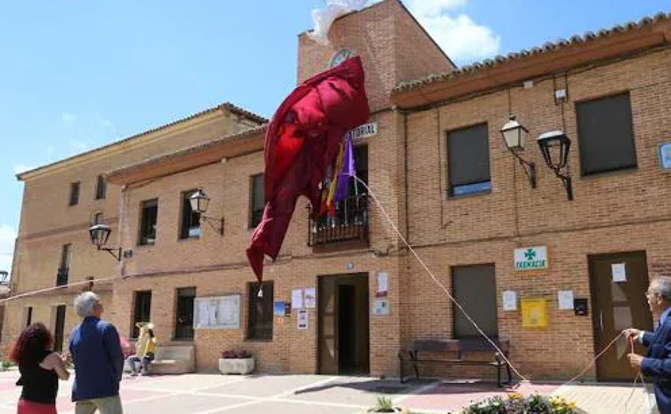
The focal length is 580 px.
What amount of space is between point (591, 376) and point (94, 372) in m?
8.17

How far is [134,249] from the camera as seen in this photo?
18.9 m

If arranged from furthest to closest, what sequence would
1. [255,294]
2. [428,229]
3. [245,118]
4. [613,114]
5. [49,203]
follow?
1. [49,203]
2. [245,118]
3. [255,294]
4. [428,229]
5. [613,114]

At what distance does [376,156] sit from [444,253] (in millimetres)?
2768

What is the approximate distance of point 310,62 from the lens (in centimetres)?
1511

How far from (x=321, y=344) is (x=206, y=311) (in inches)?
162

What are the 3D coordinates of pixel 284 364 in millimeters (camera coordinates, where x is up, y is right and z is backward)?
(-3823, -1222, -14253)

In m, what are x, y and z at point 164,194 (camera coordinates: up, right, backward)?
(0.41, -5.35, -18.57)

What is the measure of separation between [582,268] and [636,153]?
2.23 metres

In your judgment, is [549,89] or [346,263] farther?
[346,263]

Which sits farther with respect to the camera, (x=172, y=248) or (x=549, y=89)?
(x=172, y=248)

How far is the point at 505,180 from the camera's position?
37.2 ft

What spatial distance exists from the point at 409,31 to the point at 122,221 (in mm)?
11568

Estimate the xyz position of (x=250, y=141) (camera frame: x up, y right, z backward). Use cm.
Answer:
(179, -229, -1596)

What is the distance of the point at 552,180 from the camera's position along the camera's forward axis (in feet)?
35.2

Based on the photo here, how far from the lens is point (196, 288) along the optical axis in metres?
16.7

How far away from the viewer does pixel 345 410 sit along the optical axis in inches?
345

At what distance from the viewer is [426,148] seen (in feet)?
41.7

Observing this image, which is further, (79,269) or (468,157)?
(79,269)

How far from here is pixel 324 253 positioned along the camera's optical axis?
44.8 feet

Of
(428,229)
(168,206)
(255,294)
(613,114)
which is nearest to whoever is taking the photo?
(613,114)

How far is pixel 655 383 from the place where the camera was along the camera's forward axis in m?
3.88

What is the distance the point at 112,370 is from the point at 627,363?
8.20m
